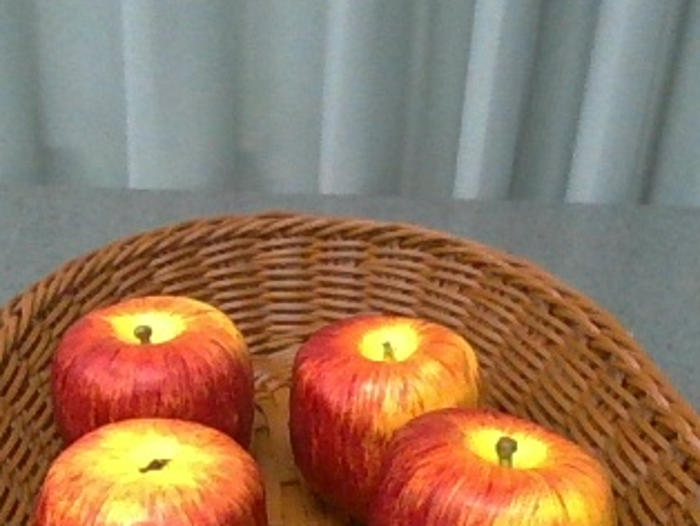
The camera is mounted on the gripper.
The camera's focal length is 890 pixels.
- The spot at column 18, row 359 vs the spot at column 496, row 297: is the first one nearer the camera? True or false?
- True.
- In terms of distance to the camera, which is greater: the spot at column 451, row 466 or the spot at column 112, row 223?
- The spot at column 112, row 223.
- Compute the norm of the vector from the spot at column 112, row 223 to the spot at column 451, row 466. (in mm)
- 407 millimeters.
- Let me check the distance from the spot at column 547, row 3 to the spot at column 420, row 32. (in mm)
- 88 millimeters.
- In this photo, does the spot at column 547, row 3 lie less than 1000 millimeters from the point the shot was taken from? True or false?
- True.
- In the actual world, the spot at column 18, row 359 is how far from the spot at column 496, row 297? (in mm)
- 198 millimeters.
